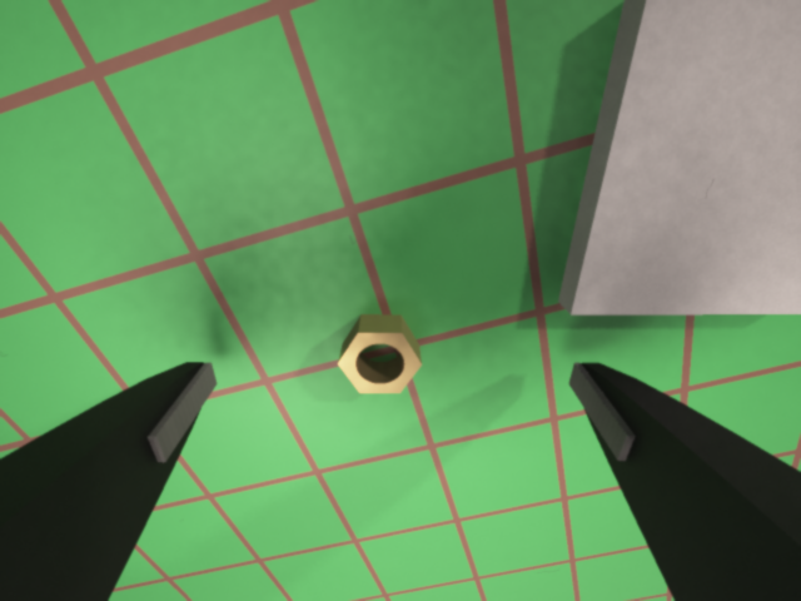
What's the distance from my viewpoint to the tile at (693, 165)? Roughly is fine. 8 centimeters
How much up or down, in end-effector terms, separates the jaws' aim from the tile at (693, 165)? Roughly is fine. Up: 5 centimeters
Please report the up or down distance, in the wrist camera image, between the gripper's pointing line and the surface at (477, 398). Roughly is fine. Down: 2 centimeters
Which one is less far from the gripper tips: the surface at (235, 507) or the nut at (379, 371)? The nut at (379, 371)
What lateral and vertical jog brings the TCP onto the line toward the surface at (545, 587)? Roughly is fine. Right: 7 centimeters, down: 13 centimeters
